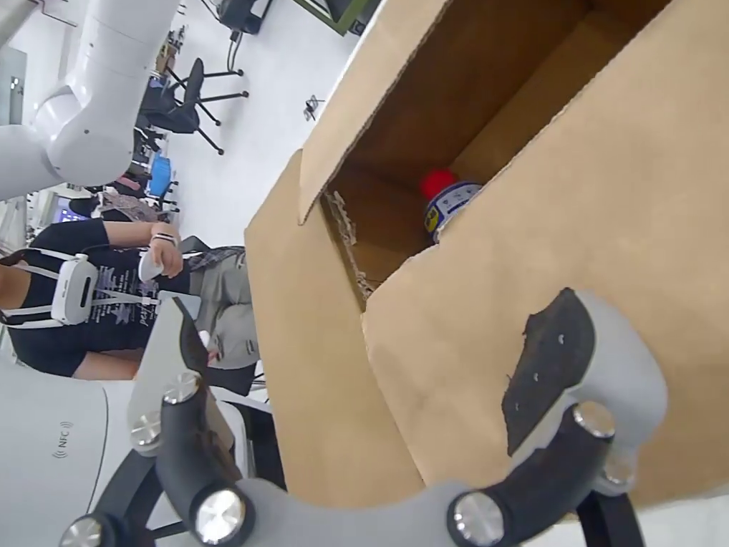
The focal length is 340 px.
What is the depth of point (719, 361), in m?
0.08
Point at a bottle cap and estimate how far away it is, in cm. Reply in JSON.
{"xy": [437, 182], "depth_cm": 31.4}
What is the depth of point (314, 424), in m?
0.23
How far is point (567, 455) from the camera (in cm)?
6.5
